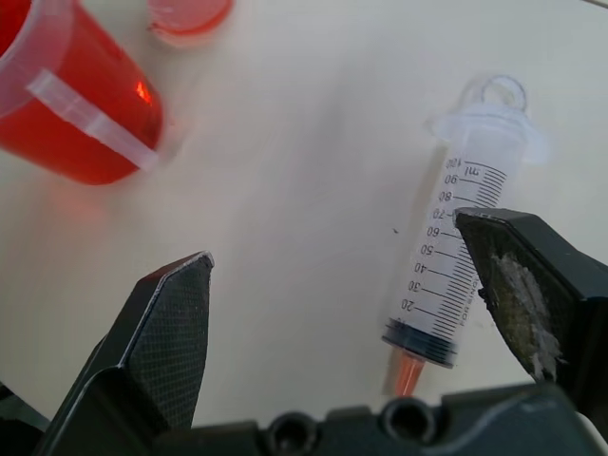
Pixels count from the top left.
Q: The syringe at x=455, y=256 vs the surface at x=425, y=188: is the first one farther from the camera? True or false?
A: false
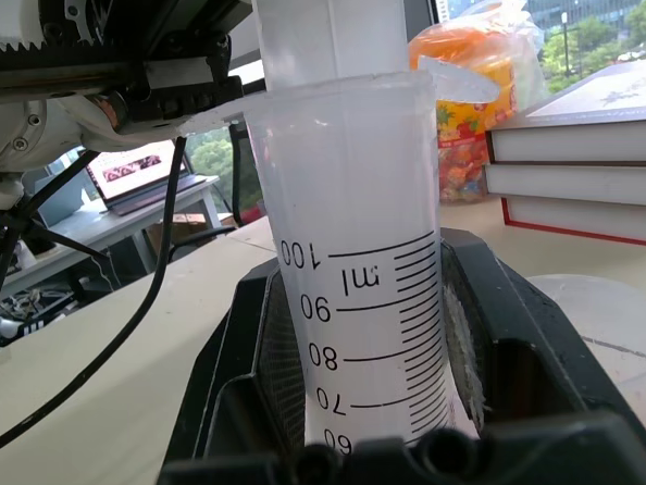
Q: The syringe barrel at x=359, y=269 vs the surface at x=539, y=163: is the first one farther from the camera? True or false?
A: false
